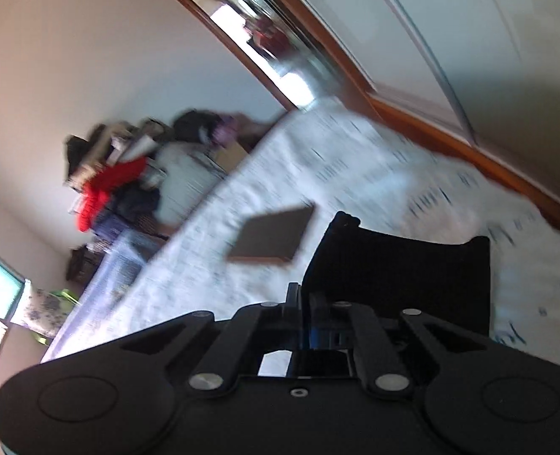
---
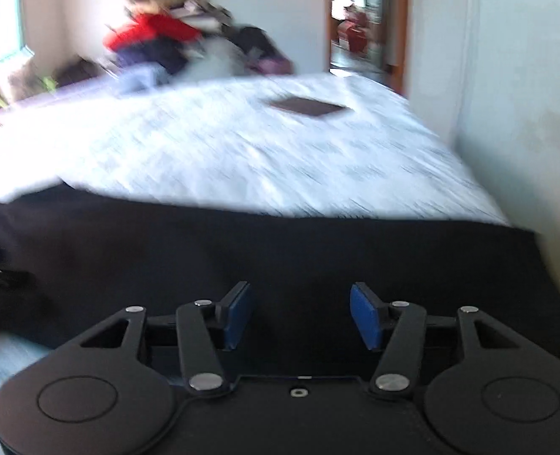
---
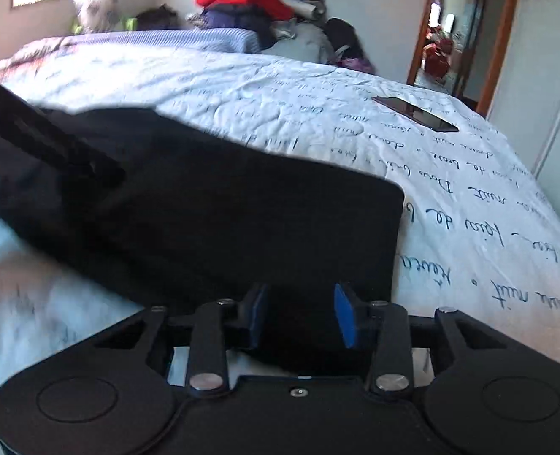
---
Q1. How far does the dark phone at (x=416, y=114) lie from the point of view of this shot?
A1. roughly 1.6 feet

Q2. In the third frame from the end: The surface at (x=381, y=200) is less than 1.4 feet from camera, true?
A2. yes

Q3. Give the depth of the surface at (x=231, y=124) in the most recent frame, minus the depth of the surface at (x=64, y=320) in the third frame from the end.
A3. -5.7 feet

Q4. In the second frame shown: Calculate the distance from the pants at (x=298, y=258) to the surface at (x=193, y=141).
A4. roughly 1.0 feet

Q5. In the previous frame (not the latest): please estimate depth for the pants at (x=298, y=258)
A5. roughly 0.8 feet

